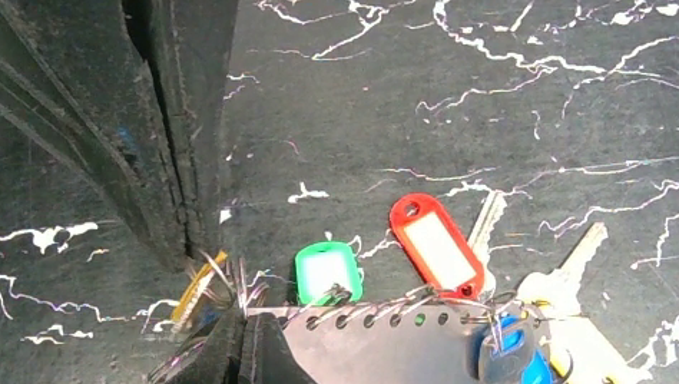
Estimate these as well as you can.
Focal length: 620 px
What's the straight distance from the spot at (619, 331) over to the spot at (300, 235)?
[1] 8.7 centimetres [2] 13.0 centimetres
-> [2] 13.0 centimetres
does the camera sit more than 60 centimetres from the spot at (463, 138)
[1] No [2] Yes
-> [1] No
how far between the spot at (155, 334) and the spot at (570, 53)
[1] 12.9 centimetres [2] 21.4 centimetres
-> [2] 21.4 centimetres
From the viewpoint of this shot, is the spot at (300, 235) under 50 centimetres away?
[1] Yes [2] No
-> [1] Yes
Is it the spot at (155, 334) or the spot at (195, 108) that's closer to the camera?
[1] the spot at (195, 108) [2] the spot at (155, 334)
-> [1] the spot at (195, 108)
